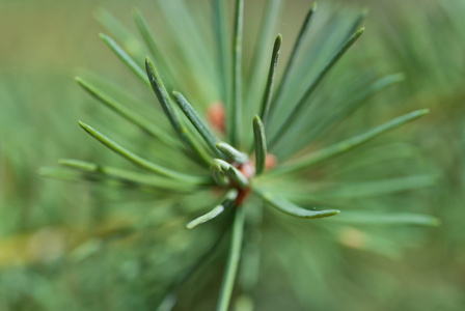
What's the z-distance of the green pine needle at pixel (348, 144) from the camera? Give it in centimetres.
8.9 centimetres.
